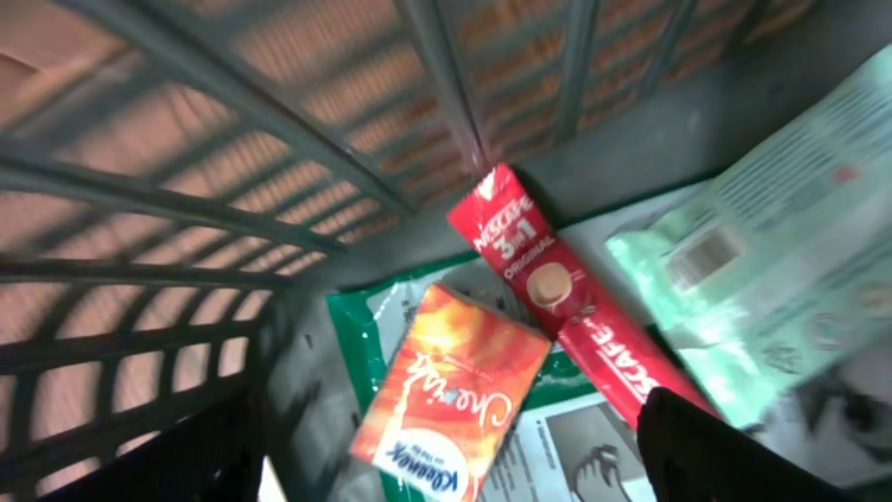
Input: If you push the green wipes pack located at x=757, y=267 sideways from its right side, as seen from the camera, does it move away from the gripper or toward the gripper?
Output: Toward the gripper
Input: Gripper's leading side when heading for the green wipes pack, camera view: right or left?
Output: Right
